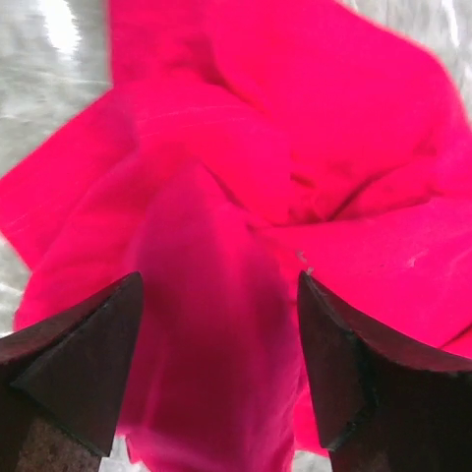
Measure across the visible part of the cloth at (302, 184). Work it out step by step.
True size ≈ 26.4 cm
Edge pixels: (15, 324), (462, 107)
Size in the image = √((462 - 15)² + (324 - 107)²) = 497 px
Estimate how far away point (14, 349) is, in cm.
7.6
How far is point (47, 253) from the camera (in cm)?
21.2
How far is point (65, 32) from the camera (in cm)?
18.3
